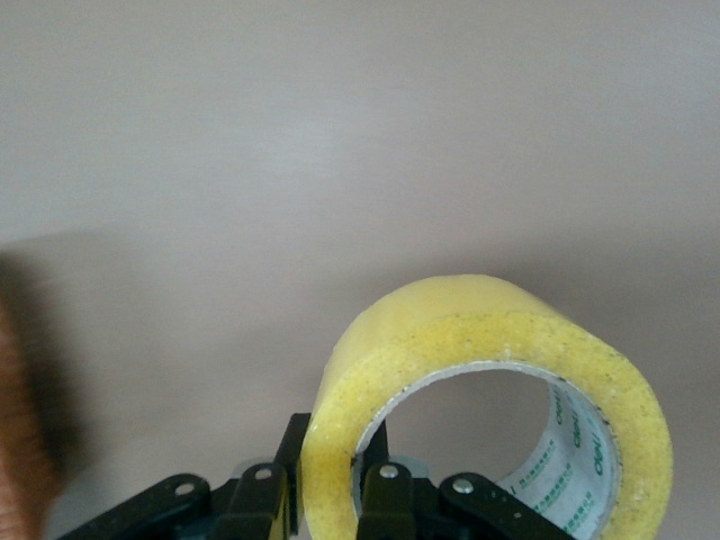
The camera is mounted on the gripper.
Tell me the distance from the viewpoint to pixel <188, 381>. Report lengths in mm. 319 mm
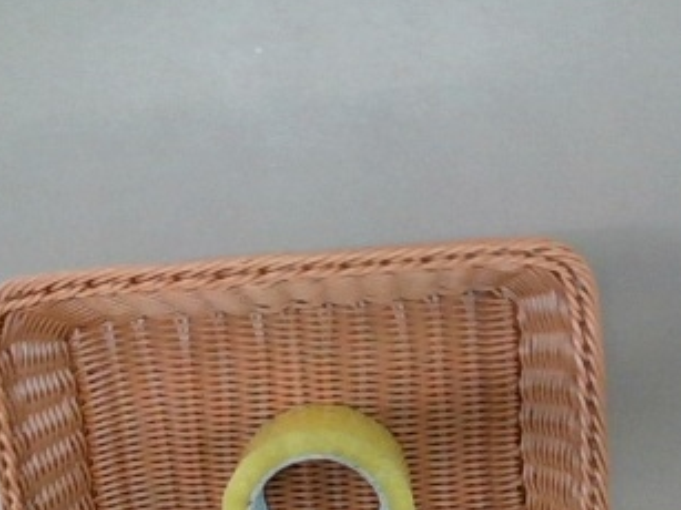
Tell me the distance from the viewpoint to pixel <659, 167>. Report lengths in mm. 512 mm
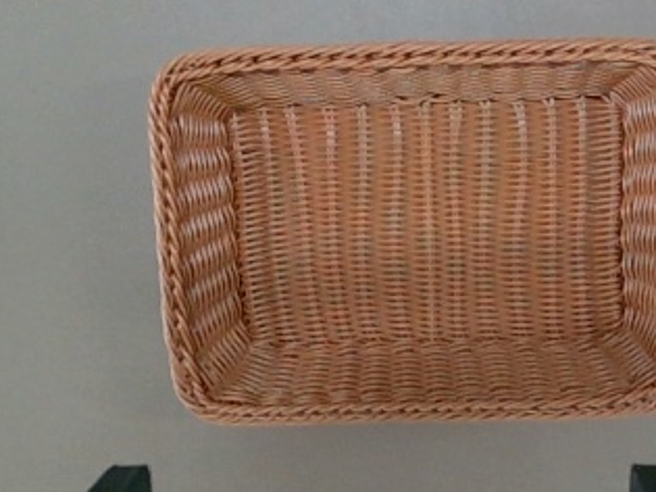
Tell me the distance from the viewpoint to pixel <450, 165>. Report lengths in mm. 556 mm
